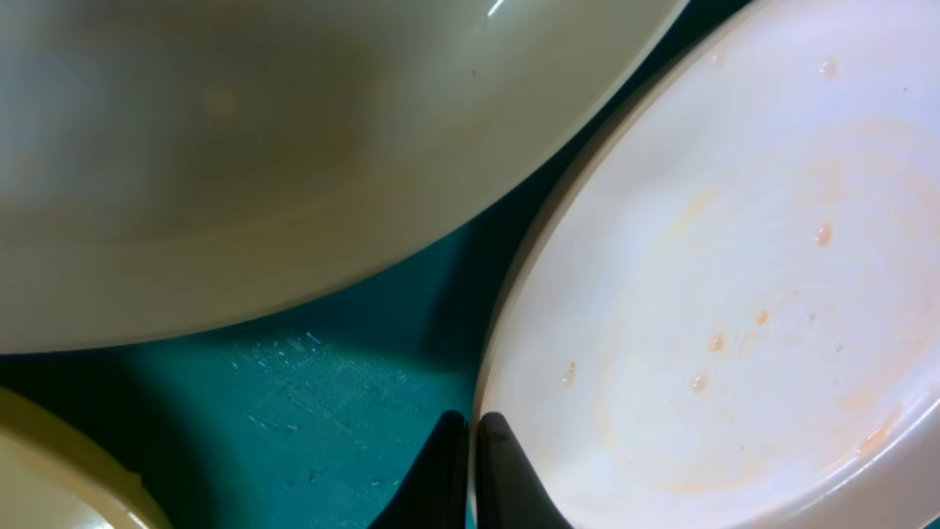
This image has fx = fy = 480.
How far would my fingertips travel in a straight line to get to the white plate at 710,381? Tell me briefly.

Measured at the fingertips, my distance to the white plate at 710,381 is 2.9 inches.

